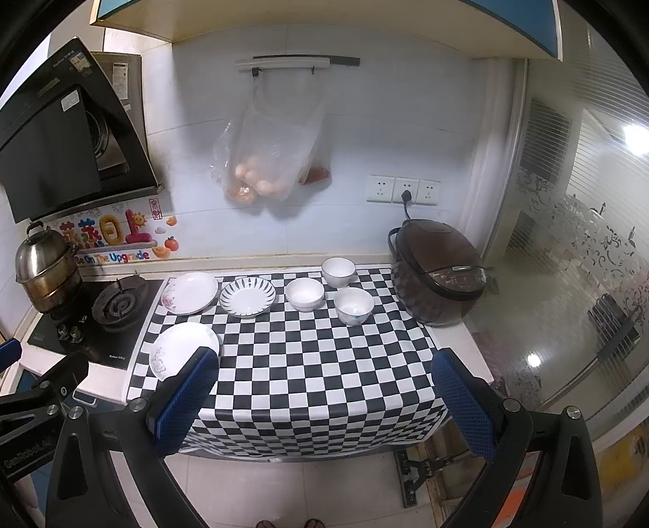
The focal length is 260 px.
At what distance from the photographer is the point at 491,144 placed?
57.2 cm

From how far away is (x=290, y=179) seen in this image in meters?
0.662

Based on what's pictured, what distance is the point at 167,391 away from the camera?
0.075 m

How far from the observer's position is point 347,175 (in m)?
0.748

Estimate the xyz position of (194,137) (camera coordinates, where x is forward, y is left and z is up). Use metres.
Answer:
(0.614, 0.380, 0.375)

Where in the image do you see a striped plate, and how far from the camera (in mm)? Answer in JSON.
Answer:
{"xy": [248, 297], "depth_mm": 768}

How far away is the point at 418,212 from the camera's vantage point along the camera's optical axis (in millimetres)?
842

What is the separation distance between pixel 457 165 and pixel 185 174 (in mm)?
884

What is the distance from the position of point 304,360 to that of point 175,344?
14.26 inches

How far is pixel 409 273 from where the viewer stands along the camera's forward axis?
0.655 meters

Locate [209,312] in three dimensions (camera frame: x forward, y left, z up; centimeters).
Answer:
(70.8, 34.8, -14.5)

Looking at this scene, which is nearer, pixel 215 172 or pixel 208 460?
pixel 215 172

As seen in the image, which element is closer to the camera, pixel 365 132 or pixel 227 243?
pixel 365 132

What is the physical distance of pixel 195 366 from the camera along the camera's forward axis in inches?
3.70

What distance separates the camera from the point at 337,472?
2.911 feet

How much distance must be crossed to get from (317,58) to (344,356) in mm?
774

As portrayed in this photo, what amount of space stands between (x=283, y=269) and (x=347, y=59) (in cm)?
71.2

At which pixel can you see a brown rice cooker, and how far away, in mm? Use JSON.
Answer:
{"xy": [441, 271], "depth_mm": 589}

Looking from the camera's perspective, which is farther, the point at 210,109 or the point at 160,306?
the point at 160,306
